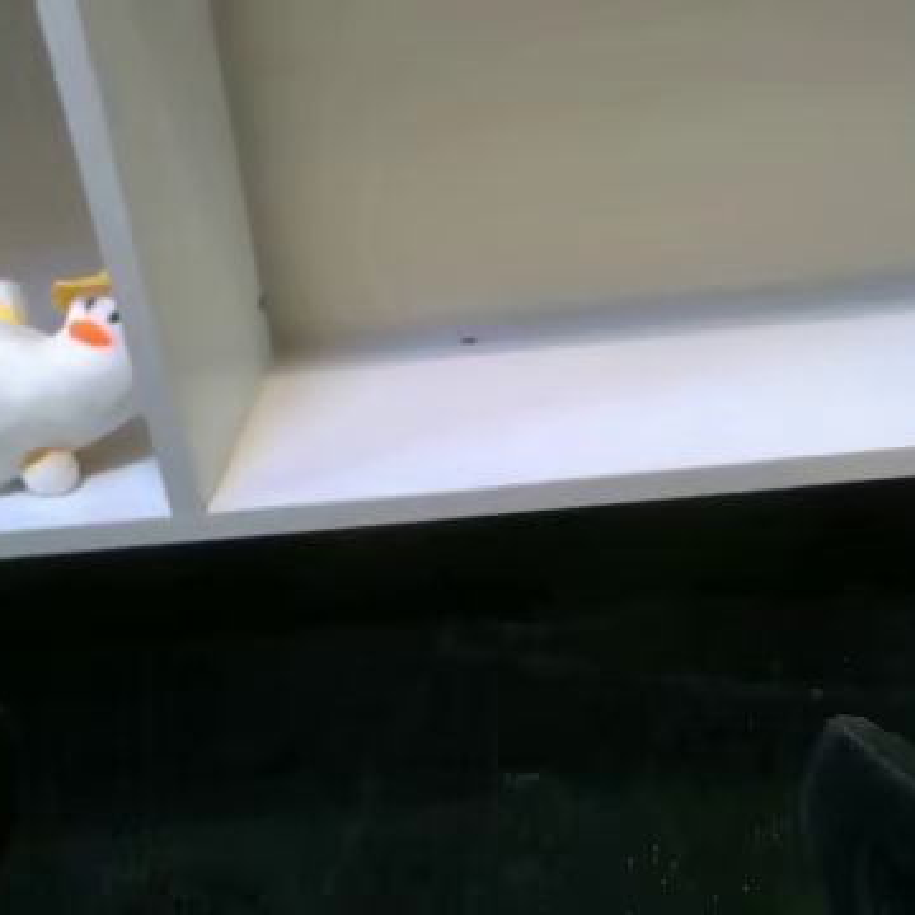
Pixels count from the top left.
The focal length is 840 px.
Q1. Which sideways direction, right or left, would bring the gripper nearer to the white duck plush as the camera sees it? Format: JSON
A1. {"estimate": "left"}

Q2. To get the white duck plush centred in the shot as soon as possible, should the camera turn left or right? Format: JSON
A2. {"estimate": "left"}

